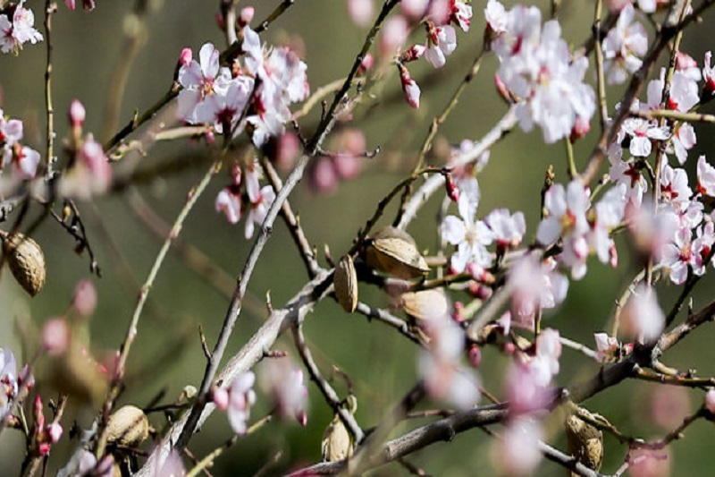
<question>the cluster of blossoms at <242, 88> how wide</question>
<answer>~6.3cm</answer>
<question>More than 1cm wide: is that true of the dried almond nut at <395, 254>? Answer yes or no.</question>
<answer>yes</answer>
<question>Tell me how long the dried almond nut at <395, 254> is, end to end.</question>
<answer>~3.4cm</answer>
